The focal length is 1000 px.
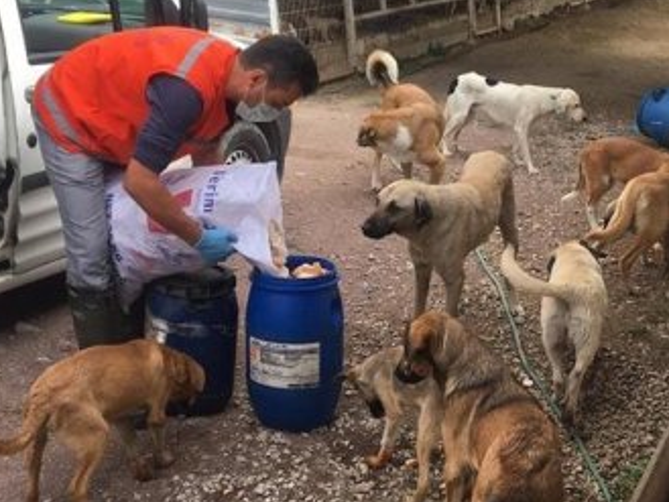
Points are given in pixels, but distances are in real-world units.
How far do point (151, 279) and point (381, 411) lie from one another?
1.17 metres

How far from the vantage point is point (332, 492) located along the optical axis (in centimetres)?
415

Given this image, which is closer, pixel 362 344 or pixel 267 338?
pixel 267 338

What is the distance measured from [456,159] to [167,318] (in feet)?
17.8

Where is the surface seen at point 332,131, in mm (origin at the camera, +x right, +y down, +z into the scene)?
(-17, -1217, 10170)

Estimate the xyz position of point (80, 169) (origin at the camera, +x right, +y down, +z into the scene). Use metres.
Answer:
(-1.07, -0.34, 4.28)

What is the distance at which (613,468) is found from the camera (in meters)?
4.44

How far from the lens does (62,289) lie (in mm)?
6043

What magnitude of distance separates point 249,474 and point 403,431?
80cm

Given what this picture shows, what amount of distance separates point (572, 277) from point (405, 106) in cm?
377

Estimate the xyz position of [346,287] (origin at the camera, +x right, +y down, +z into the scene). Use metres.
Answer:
(0.08, 0.23, 6.30)

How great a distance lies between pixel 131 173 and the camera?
12.7 feet

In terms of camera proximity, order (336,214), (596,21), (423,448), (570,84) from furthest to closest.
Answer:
(596,21)
(570,84)
(336,214)
(423,448)

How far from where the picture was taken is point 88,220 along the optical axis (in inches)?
171

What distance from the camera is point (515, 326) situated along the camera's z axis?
18.9 feet

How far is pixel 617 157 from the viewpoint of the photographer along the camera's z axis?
23.7ft

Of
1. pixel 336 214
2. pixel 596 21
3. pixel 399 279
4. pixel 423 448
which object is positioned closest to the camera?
pixel 423 448

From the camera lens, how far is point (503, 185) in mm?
5991

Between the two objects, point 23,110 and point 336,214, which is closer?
point 23,110

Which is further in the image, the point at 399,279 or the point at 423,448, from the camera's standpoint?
the point at 399,279

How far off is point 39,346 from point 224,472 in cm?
158

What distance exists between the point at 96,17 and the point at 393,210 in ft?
7.21

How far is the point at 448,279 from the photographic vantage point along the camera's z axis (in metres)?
5.49
